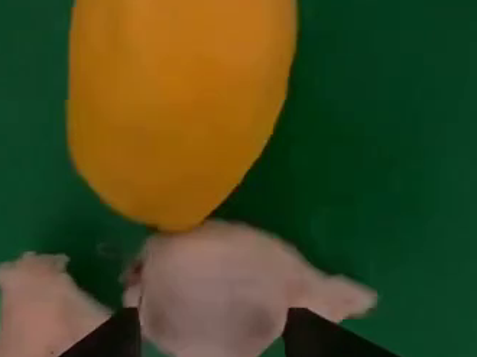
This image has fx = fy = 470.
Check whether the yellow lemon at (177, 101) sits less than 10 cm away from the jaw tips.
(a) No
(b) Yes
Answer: (b)
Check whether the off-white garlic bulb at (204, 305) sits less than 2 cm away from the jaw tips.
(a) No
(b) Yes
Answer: (b)
